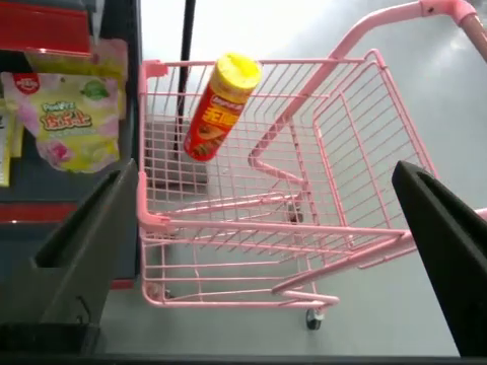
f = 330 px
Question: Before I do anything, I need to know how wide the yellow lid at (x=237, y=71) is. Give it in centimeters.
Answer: ~6.5 cm

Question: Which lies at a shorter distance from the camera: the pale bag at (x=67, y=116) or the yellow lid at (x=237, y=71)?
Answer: the yellow lid

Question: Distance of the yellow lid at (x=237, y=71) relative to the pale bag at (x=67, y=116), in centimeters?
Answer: ~30.2 cm

